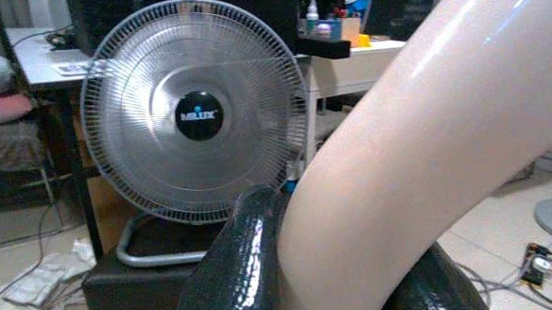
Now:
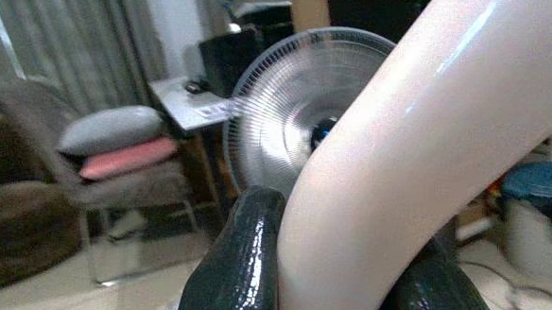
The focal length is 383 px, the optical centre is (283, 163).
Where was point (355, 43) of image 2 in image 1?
[232, 19]
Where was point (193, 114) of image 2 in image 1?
[48, 70]
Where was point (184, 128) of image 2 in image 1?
[33, 83]
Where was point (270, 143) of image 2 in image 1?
[135, 110]
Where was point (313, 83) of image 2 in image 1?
[185, 53]
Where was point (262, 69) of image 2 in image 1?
[130, 30]
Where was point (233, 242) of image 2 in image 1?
on the gripper
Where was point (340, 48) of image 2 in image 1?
[216, 22]
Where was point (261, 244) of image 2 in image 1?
on the gripper
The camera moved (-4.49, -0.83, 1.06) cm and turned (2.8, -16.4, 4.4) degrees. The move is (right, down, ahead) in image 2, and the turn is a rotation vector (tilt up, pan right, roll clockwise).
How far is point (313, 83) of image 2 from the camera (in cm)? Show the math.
Match in image 1: (185, 53)
Lens distortion: small
With the camera's turn undone = (185, 53) rotated by (-2.8, 16.4, -4.4) degrees = (290, 80)
Parallax in x = 290 - 313 = -23 px
Pixels from centre = 290 - 283 = 7 px
Depth = (focal length * move right - pixels from centre * move ahead) / parallax = (383 * (-4.49) - 7 * 1.06) / (-23) = (-1719.67 - 7.42) / (-23) = -1727.09 / (-23) = 75.1 cm
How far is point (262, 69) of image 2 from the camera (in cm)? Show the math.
Match in image 1: (130, 30)
Lens distortion: small
With the camera's turn undone = (130, 30) rotated by (-2.8, 16.4, -4.4) degrees = (240, 66)
Parallax in x = 240 - 262 = -22 px
Pixels from centre = 240 - 283 = -43 px
Depth = (focal length * move right - pixels from centre * move ahead) / parallax = (383 * (-4.49) - (-43) * 1.06) / (-22) = (-1719.67 - (-45.58)) / (-22) = -1674.09 / (-22) = 76.1 cm
